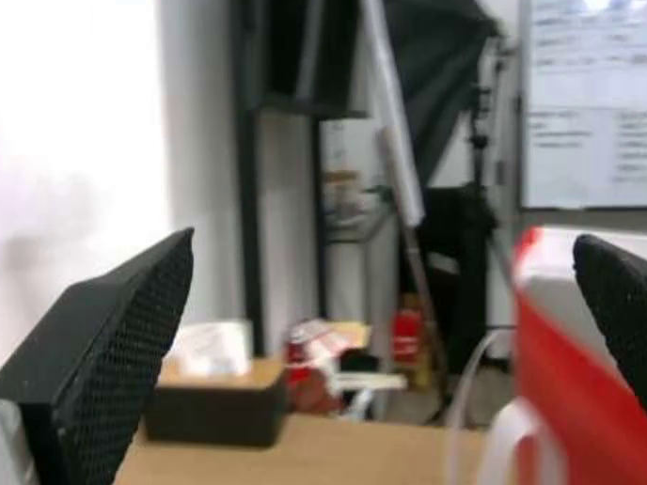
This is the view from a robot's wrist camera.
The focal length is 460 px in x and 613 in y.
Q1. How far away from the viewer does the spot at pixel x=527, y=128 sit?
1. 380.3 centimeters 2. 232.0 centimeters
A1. 2.

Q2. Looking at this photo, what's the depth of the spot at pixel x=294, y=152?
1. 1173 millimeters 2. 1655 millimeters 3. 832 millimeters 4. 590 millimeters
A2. 1.

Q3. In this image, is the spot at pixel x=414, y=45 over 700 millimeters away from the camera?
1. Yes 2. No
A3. 1.

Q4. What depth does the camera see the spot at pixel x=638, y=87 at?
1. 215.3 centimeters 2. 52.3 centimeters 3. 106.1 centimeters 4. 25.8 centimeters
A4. 1.

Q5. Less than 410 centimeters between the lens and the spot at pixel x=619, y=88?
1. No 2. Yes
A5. 2.

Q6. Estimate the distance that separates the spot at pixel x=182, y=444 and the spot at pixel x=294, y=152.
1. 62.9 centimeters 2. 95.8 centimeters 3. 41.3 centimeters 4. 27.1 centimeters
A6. 1.

